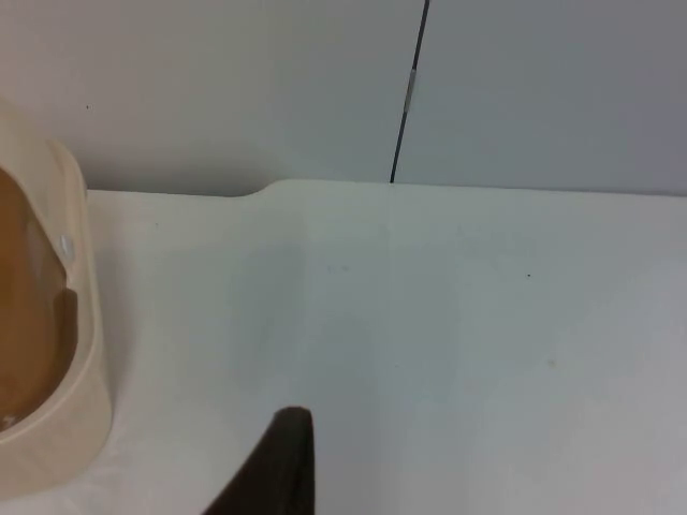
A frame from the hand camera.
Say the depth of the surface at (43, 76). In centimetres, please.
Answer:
57.2 centimetres
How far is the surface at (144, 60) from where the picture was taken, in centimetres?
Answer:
55.5 centimetres
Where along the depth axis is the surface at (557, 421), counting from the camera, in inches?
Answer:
21.5 inches
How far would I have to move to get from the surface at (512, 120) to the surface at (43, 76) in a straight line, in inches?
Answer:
16.6 inches
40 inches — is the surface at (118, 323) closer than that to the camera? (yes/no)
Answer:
yes
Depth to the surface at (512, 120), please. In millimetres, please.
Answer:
614 millimetres
